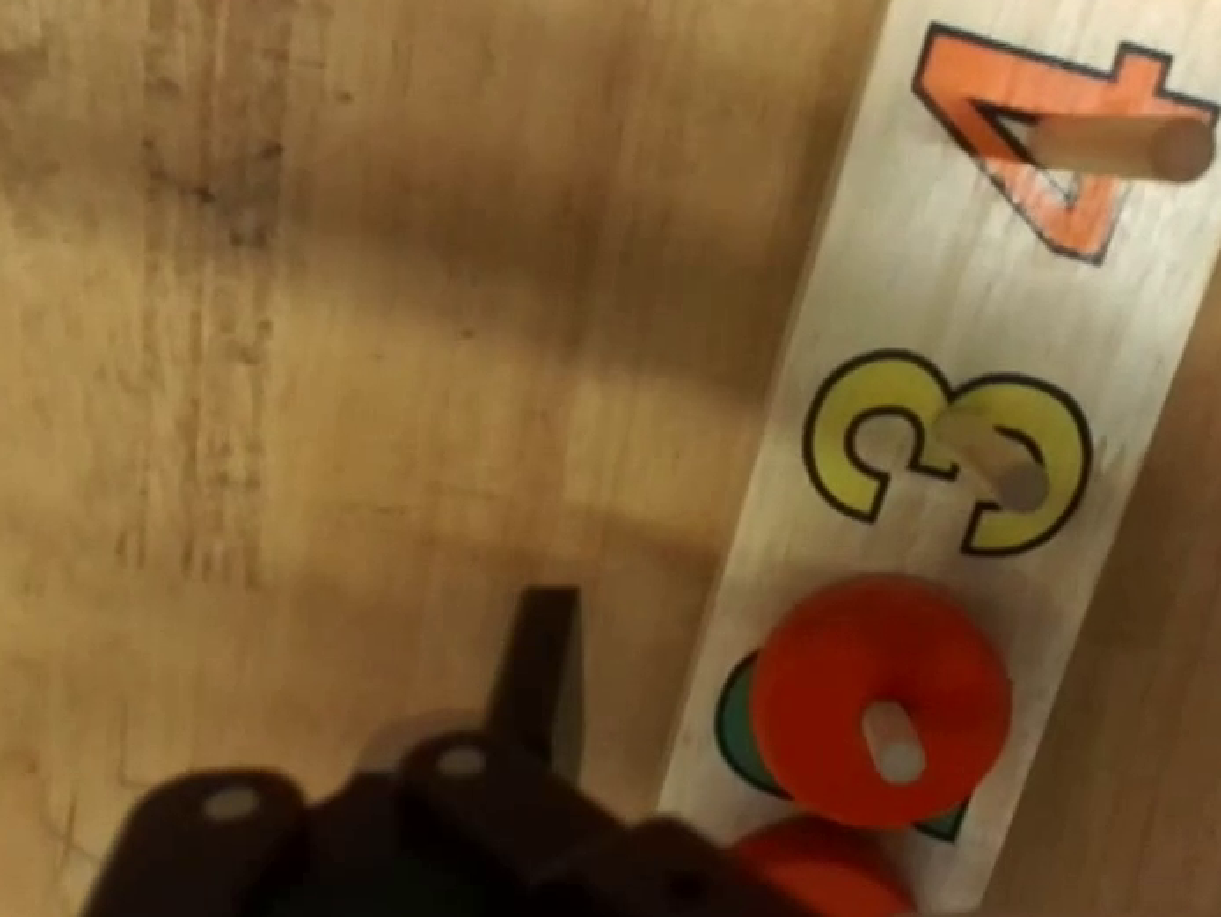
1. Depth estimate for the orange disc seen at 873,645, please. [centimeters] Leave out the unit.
18.2
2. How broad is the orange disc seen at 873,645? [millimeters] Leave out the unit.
37
